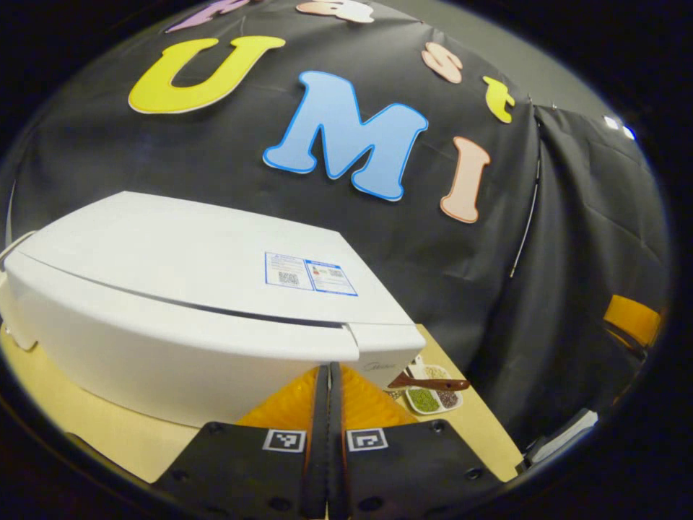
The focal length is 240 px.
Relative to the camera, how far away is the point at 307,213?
494 millimetres

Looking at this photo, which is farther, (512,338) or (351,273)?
(512,338)

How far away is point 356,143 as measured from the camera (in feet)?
1.51

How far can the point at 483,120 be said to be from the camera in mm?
545

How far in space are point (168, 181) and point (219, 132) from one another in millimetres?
156

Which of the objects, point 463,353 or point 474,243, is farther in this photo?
point 463,353

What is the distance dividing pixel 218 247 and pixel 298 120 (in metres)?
0.38

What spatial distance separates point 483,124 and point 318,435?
2.991ft

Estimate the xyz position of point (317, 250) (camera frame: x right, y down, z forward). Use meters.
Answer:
(-0.036, -0.013, 0.288)

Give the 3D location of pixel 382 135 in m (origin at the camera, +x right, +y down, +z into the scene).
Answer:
(0.094, -0.336, 0.472)

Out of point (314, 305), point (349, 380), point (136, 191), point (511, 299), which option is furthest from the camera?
point (511, 299)

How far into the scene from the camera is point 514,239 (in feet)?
2.31

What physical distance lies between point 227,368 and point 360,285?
0.525ft

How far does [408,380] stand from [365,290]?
22.7cm

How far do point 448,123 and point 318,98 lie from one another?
0.38 metres

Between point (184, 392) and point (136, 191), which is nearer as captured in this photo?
point (184, 392)

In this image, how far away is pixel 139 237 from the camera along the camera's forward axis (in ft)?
0.51

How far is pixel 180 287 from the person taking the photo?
0.13m

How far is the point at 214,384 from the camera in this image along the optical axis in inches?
5.05

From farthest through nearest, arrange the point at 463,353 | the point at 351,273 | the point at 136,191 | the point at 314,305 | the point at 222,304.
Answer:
the point at 463,353
the point at 136,191
the point at 351,273
the point at 314,305
the point at 222,304

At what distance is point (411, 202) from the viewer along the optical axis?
0.56m

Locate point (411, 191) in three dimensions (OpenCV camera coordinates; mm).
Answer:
(170, -200, 554)

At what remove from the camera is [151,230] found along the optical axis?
177 millimetres
